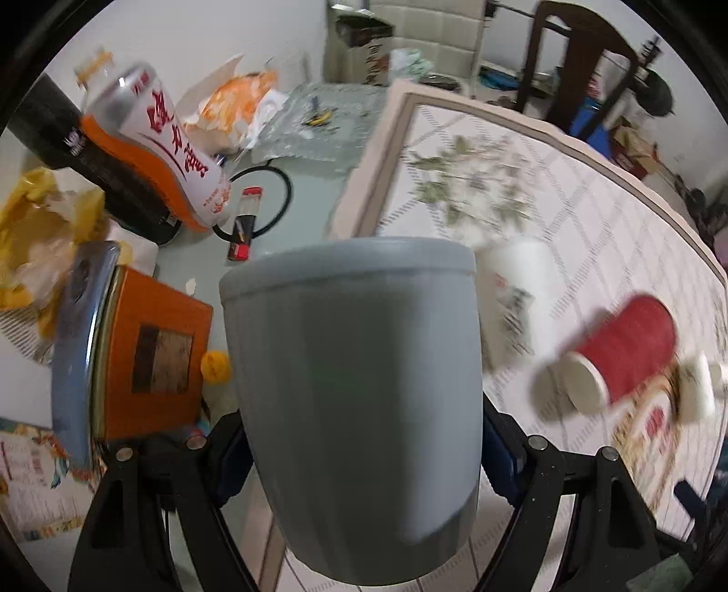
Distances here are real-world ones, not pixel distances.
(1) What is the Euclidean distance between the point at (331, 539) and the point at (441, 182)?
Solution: ~30 cm
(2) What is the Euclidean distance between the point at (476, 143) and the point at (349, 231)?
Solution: ~20 cm
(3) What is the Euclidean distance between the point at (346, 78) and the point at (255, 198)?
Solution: ~62 cm
